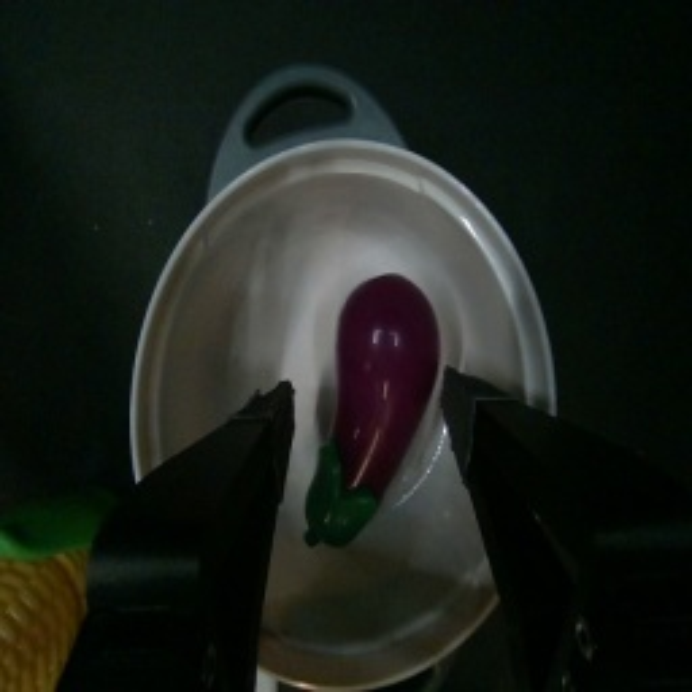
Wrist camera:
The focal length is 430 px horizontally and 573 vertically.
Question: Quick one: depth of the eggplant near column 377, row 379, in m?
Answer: 0.129 meters or so.

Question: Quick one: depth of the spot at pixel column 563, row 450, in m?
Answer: 0.090 meters or so.

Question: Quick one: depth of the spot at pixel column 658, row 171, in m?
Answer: 0.154 meters or so.

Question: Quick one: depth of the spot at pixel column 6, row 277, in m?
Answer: 0.147 meters or so.

